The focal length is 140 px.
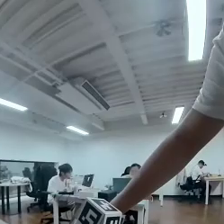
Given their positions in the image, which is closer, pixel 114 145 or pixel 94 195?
pixel 94 195

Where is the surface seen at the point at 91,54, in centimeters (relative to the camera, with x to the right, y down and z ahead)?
(-31.1, -99.5, 239.7)

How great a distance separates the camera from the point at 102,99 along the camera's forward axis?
343.8 centimetres

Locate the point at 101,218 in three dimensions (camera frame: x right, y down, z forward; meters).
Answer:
(-0.009, 0.199, 0.209)

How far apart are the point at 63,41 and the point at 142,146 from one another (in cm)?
382.8

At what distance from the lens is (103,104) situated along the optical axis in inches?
137.67

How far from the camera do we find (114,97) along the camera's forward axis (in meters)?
3.795

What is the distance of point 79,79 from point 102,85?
0.682m

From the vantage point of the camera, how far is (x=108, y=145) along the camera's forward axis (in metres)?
4.902

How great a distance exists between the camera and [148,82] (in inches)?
126.55

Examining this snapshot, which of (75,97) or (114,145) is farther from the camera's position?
(114,145)

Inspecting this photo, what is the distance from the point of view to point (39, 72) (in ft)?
7.305

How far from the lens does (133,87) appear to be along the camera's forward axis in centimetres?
309.7

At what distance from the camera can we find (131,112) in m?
4.583

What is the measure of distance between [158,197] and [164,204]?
24.07 inches

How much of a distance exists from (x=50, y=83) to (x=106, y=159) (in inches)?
130.66

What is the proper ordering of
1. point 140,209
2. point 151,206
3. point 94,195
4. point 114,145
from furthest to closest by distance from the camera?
point 114,145 > point 151,206 > point 94,195 > point 140,209

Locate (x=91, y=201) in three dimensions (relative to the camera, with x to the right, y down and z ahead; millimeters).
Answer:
(-35, 186, 244)

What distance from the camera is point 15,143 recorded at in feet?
11.020

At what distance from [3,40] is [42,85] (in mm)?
1125

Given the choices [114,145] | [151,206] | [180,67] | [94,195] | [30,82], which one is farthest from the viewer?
[114,145]

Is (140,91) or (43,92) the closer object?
(43,92)

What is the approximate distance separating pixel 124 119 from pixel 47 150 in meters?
3.130
